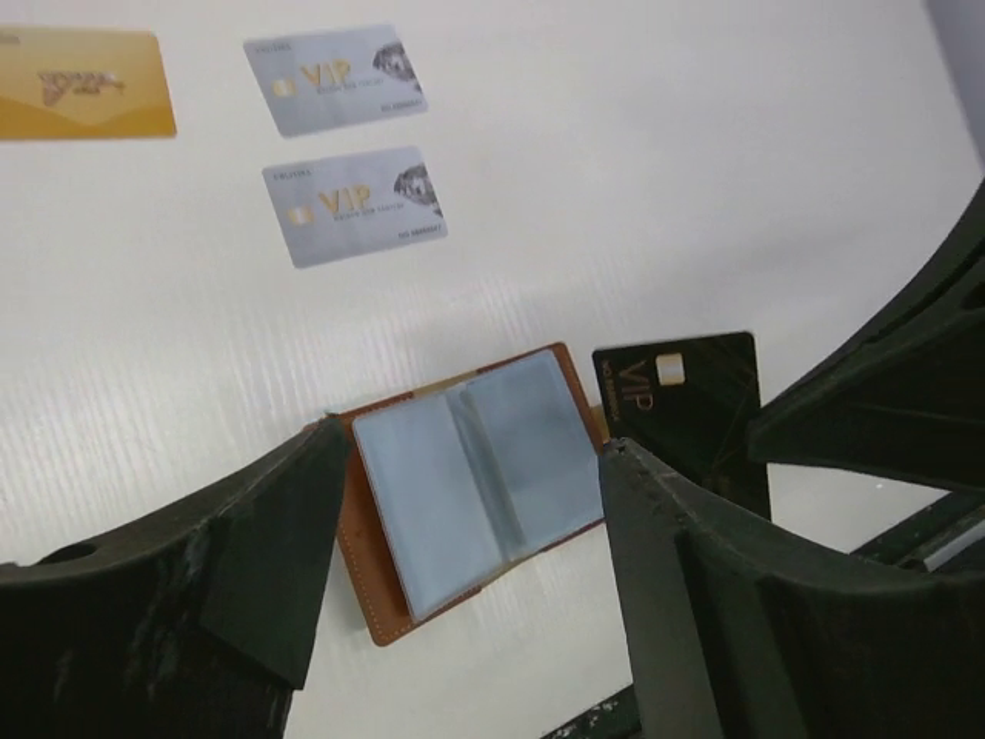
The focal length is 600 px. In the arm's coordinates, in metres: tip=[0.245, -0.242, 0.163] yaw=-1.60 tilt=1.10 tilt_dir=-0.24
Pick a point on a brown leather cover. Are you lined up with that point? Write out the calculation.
Brown leather cover: pixel (363, 545)
Going straight down, the gripper lands at: (369, 468)
Error right in the picture ≈ -0.001 m
Error up in the picture ≈ -0.034 m
Picture right, in the arm's axes = (cos(yaw), sin(yaw)) = (cos(-1.60), sin(-1.60)) = (-0.029, -1.000)
Picture up, in the arm's axes = (-sin(yaw), cos(yaw)) = (1.000, -0.029)
Move = error right × picture right + error up × picture up = -0.001 × (-0.029, -1.000) + (-0.034) × (1.000, -0.029) = (-0.034, 0.002) m
New position = tip + move = (0.245, -0.242) + (-0.034, 0.002) = (0.211, -0.240) m
Length of the move = √((-0.034)² + 0.002²) = 0.034 m
Lined up (within 0.02 m)? 0.034 ≥ 0.02, so no
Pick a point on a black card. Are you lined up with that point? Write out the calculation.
Black card: pixel (682, 399)
Going straight down, the gripper lands at: (369, 468)
Error right in the picture ≈ 0.084 m
Error up in the picture ≈ 0.020 m
Picture right, in the arm's axes = (cos(yaw), sin(yaw)) = (cos(-1.60), sin(-1.60)) = (-0.029, -1.000)
Picture up, in the arm's axes = (-sin(yaw), cos(yaw)) = (1.000, -0.029)
Move = error right × picture right + error up × picture up = 0.084 × (-0.029, -1.000) + 0.020 × (1.000, -0.029) = (0.018, -0.085) m
New position = tip + move = (0.245, -0.242) + (0.018, -0.085) = (0.263, -0.327) m
Length of the move = √(0.018² + (-0.085)²) = 0.087 m
Lined up (within 0.02 m)? 0.087 ≥ 0.02, so no
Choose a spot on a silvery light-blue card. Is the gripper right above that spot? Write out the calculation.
Silvery light-blue card: pixel (340, 77)
Going straight down, the gripper lands at: (369, 468)
Error right in the picture ≈ -0.019 m
Error up in the picture ≈ 0.209 m
Picture right, in the arm's axes = (cos(yaw), sin(yaw)) = (cos(-1.60), sin(-1.60)) = (-0.029, -1.000)
Picture up, in the arm's axes = (-sin(yaw), cos(yaw)) = (1.000, -0.029)
Move = error right × picture right + error up × picture up = -0.019 × (-0.029, -1.000) + 0.209 × (1.000, -0.029) = (0.210, 0.013) m
New position = tip + move = (0.245, -0.242) + (0.210, 0.013) = (0.455, -0.229) m
Length of the move = √(0.210² + 0.013²) = 0.210 m
Lined up (within 0.02 m)? 0.210 ≥ 0.02, so no
